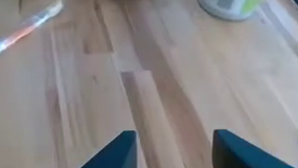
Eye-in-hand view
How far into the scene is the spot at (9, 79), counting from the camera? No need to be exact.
Approximately 0.45m.

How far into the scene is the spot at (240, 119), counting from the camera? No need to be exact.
Approximately 0.48m.

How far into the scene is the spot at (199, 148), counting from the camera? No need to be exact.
Approximately 0.43m.

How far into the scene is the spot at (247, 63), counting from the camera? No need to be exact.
Approximately 0.56m.

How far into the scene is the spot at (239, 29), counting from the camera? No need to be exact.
Approximately 0.62m.

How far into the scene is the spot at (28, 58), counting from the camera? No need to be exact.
Approximately 0.48m.

